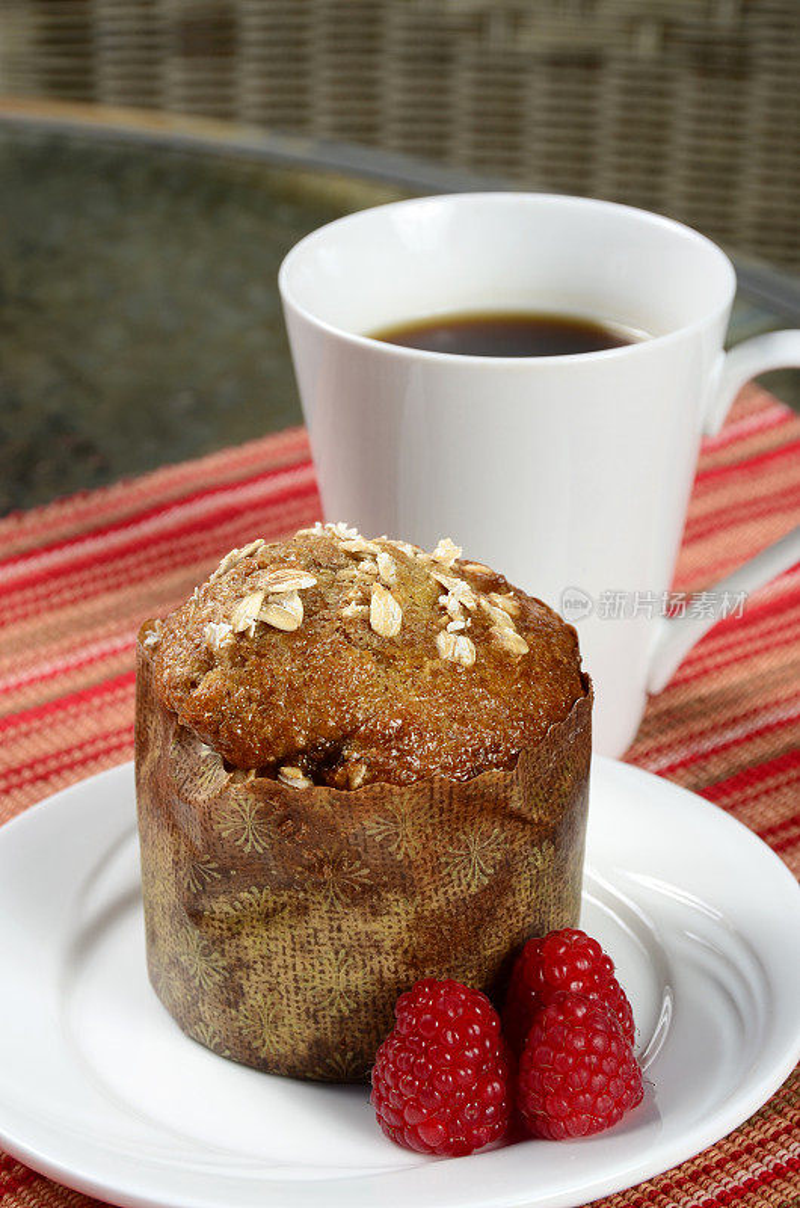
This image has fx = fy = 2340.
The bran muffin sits 0.34 meters from the camera.
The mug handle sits 0.46 meters from the camera.
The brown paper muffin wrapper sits 0.35 meters from the camera.
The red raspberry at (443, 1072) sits 0.33 meters from the camera.
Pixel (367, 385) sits 0.42 meters from the camera.
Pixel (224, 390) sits 0.61 meters from the camera.
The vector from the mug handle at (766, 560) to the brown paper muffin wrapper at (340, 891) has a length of 0.15 meters.
